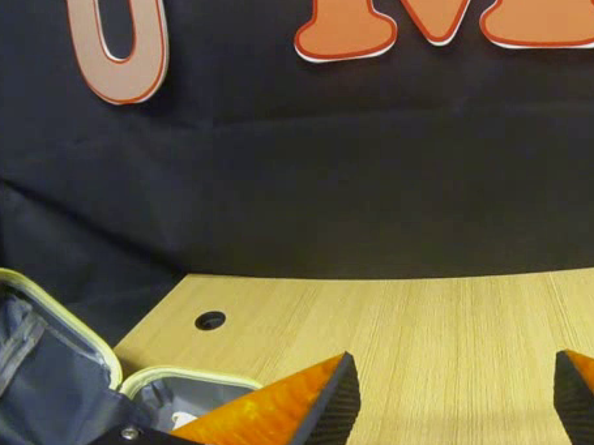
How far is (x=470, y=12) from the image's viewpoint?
0.360 metres

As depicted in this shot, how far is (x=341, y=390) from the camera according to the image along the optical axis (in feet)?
0.447

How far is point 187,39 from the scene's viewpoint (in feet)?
1.635

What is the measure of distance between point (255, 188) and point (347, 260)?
0.617ft

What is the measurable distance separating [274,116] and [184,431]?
471 mm

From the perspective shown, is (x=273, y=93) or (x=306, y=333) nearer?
(x=273, y=93)

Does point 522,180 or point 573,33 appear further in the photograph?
point 522,180

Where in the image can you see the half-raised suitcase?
(12,360)

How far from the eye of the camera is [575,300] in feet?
1.558

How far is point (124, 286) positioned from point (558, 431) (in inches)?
32.40

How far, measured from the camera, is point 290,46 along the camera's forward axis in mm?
458

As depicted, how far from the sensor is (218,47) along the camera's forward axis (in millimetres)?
491

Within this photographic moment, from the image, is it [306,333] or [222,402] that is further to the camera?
[306,333]

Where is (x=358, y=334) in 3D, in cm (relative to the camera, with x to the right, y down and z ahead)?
(7.5, 17.5, 55.4)

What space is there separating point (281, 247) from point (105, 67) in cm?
43.4

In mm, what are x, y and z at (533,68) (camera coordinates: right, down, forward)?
(248, -192, 372)

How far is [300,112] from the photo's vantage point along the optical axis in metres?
0.508

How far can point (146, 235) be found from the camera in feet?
2.500
